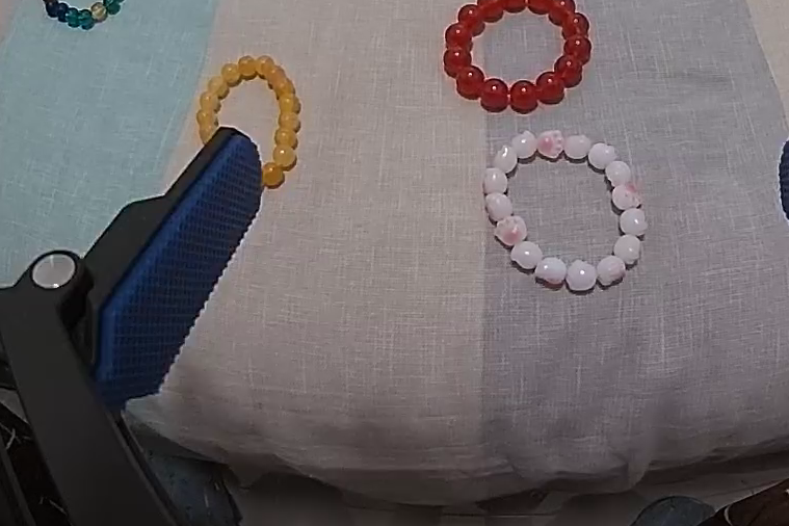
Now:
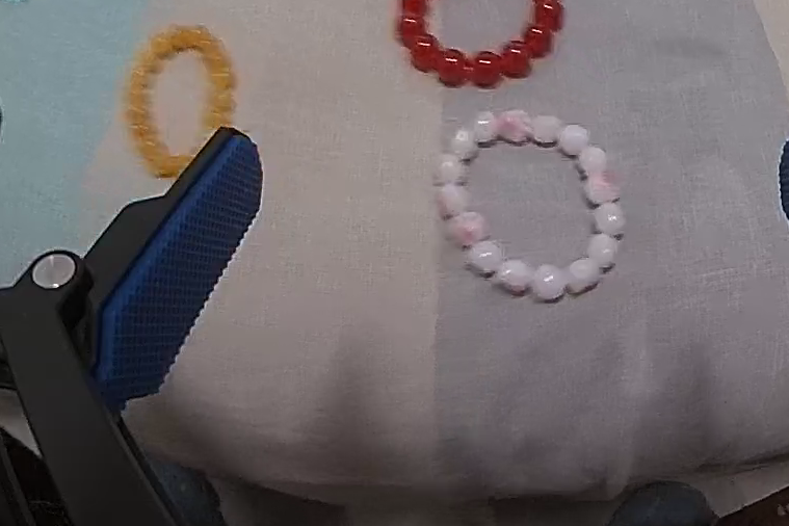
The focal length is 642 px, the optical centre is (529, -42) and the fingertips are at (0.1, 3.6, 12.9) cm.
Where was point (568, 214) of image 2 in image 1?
[598, 218]
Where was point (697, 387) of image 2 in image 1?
[708, 373]
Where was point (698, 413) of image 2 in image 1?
[710, 397]
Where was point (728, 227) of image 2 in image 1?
[731, 228]
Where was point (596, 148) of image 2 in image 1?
[621, 162]
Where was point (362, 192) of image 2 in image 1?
[417, 201]
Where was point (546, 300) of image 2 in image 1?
[579, 292]
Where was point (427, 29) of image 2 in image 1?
[472, 61]
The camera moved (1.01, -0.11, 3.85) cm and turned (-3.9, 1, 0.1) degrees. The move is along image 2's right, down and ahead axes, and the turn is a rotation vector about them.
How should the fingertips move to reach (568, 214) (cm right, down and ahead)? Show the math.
Same point in image 1: (598, 218)
Lens distortion: too large to triangulate
Estimated depth ~ 22.2 cm
Right of the camera ~ 1.4 cm
Down from the camera ~ 9.4 cm
Offset = (right, down, depth) - fingertips = (1.4, 9.4, 22.2) - (0.1, 3.6, 12.9) = (1.3, 5.8, 9.3) cm
Is that point where the fingertips would close? no
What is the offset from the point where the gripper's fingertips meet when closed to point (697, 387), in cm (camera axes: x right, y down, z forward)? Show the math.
Same point in image 1: (708, 373)
Lens distortion: large, but it mostly cancels out here
Corrected for the turn = (708, 373) rotated by (3.9, -1, -0.1) degrees = (690, 312)
Disparity in y = 312 - 387 = -75 px
Pixels from centre = 312 - (-42) = 354 px
Depth = (focal length * move down - pixels from centre * move ahead) / disparity = (642 * (-0.11) - 354 * 3.85) / (-75) = (-70.62 - 1362.9) / (-75) = -1433.52 / (-75) = 19.1 cm
Right of the camera ~ 6.1 cm
Down from the camera ~ 15.7 cm
Offset = (right, down, depth) - fingertips = (6.1, 15.7, 19.1) - (0.1, 3.6, 12.9) = (6.0, 12.1, 6.2) cm
Is that point where the fingertips would close? no
